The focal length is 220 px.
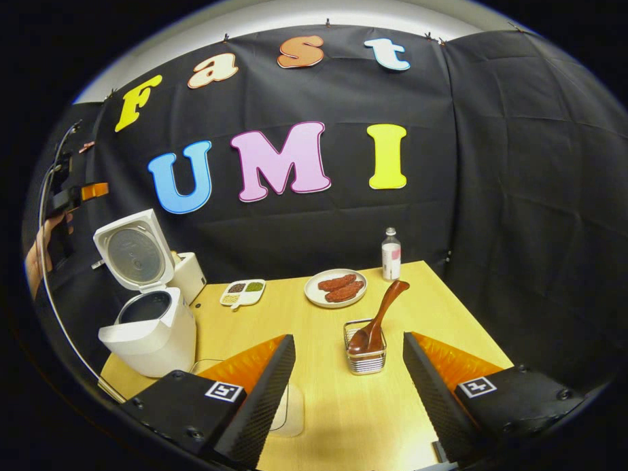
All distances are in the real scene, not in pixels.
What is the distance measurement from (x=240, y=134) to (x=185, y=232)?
513 mm

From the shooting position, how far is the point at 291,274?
3.102 feet

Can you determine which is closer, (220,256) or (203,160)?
(203,160)

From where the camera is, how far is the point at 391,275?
2.189 feet

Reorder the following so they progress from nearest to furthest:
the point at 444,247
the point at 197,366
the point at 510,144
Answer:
the point at 197,366
the point at 510,144
the point at 444,247

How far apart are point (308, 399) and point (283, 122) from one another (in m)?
0.962

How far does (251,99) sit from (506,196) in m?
1.111

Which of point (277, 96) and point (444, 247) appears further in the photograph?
point (444, 247)

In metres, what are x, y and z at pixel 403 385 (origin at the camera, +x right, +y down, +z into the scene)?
(0.156, 0.323, 0.293)

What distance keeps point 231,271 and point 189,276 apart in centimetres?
22.7

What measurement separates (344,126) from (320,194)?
32.5cm

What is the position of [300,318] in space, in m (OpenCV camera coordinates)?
(-0.045, 0.264, 0.578)

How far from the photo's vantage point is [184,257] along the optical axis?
0.767 meters

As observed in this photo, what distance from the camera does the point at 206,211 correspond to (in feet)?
2.758

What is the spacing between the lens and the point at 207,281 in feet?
3.020

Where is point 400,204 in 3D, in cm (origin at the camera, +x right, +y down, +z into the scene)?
(36.0, -15.2, 85.5)

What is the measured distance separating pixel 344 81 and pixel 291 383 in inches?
45.01

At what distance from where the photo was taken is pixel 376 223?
34.61 inches

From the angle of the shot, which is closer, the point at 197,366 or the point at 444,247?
the point at 197,366

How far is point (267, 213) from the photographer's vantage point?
33.90 inches

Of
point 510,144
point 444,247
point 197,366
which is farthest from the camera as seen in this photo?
point 444,247

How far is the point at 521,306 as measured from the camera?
51.6cm

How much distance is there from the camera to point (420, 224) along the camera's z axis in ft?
2.901
